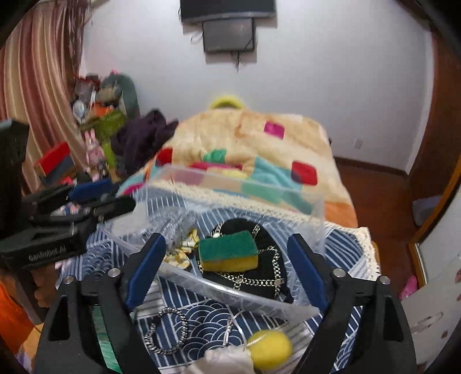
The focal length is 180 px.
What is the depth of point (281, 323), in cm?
15.9
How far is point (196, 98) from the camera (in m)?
1.391
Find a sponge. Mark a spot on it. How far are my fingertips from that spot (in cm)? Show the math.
Where the fingertips would meet: at (226, 240), depth ≈ 12.9 cm
Sponge: at (228, 250), depth ≈ 18.6 cm
Ahead = object depth - fingertip depth = 18.6 - 12.9 = 5.7 cm
Right of the fingertips ≈ 0.3 cm
Down from the fingertips ≈ 2.8 cm
Total distance = √(ahead² + right² + down²) = √(5.7² + 0.3² + 2.8²) = 6.4 cm
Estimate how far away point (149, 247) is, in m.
0.092
